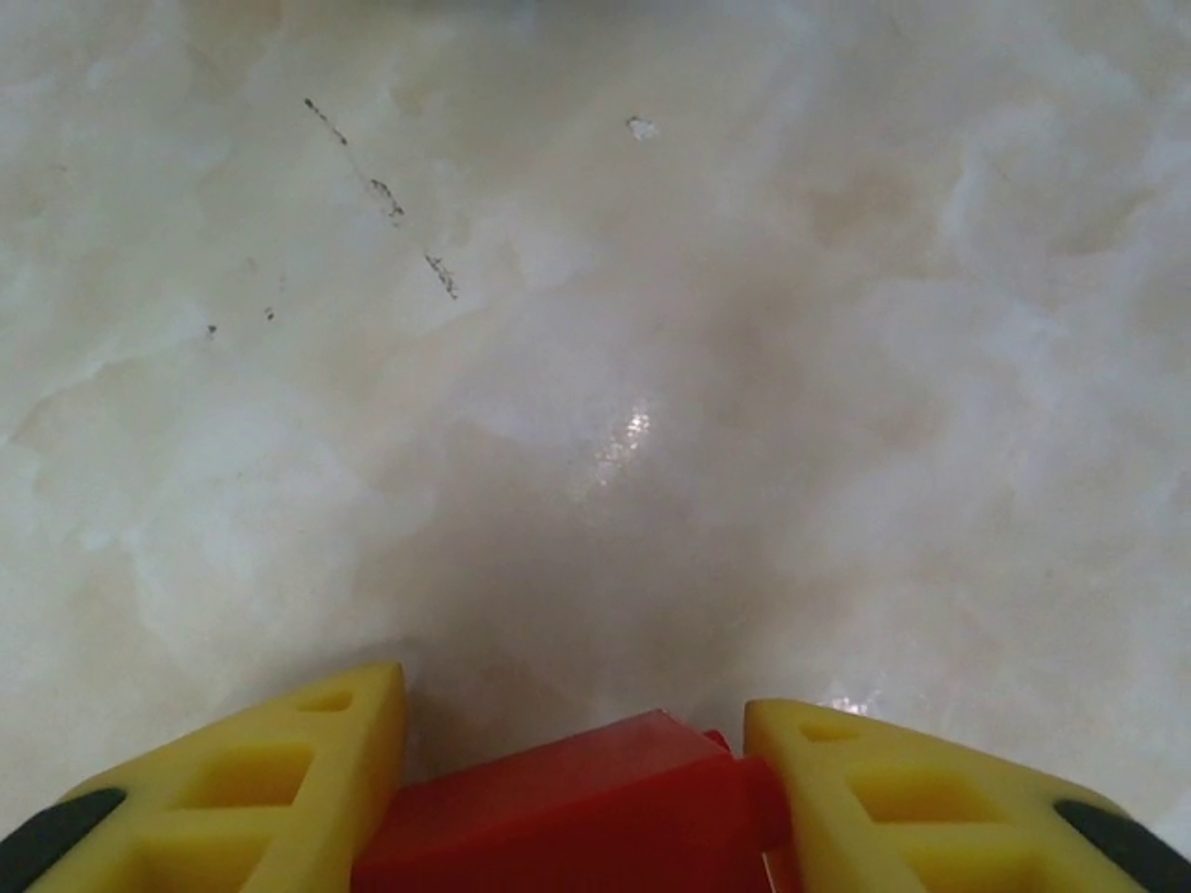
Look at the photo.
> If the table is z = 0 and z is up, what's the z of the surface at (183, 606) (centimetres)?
0.0 cm
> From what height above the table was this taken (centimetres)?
10.4 cm
